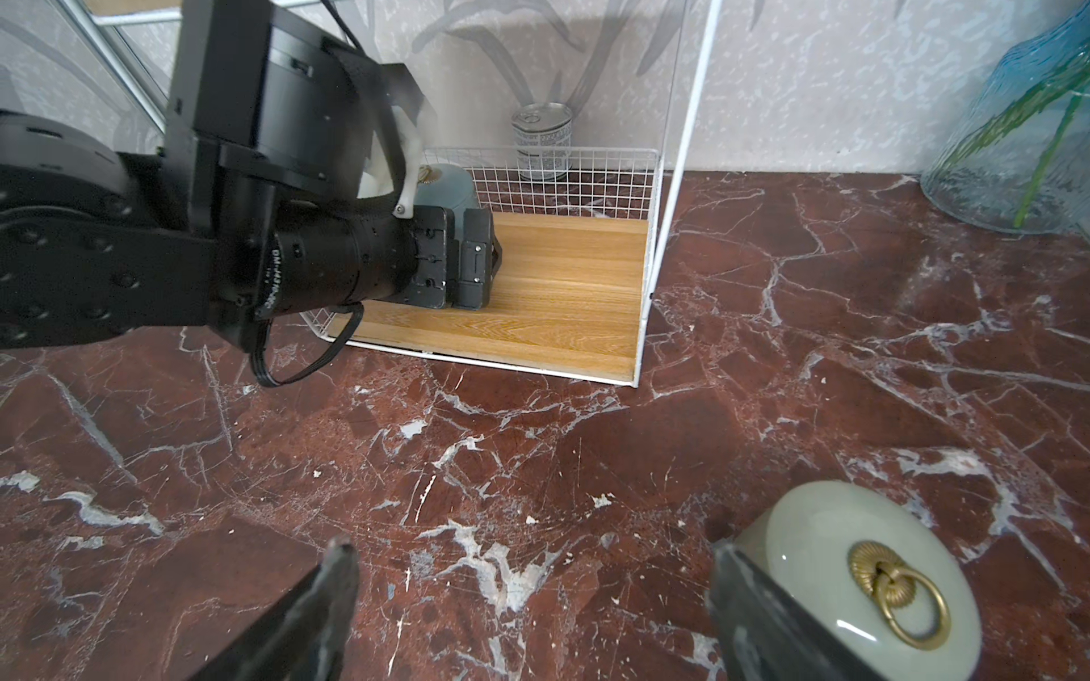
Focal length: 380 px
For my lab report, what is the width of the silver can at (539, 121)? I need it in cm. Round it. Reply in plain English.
The estimated width of the silver can at (539, 121) is 7 cm.

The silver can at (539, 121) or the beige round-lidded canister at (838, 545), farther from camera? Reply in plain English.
Seen from the camera, of the silver can at (539, 121) and the beige round-lidded canister at (838, 545) the further one is the silver can.

